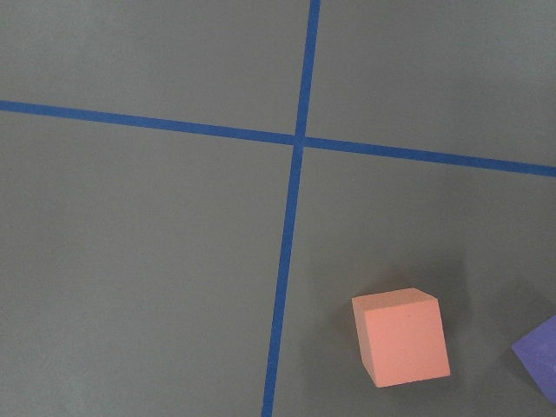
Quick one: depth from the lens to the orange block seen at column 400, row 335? Approximately 31.7 cm.
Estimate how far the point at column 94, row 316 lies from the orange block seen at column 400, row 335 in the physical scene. Approximately 27.8 cm.
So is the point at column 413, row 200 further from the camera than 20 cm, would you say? Yes.
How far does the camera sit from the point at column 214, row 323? Approximately 38.0 cm.
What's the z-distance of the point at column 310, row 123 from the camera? Approximately 38.5 cm.
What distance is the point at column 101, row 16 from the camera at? Approximately 38.8 cm.
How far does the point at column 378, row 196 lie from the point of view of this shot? Approximately 38.2 cm.
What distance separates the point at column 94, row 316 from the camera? Approximately 38.1 cm.
